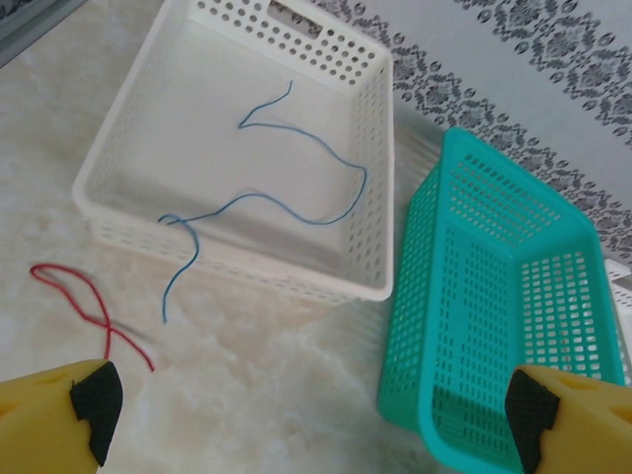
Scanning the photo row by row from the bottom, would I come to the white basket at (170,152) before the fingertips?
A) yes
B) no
B
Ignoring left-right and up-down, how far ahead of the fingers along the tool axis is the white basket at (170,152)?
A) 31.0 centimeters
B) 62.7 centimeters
A
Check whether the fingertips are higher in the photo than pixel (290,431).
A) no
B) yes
B
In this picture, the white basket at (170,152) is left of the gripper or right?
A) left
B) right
A
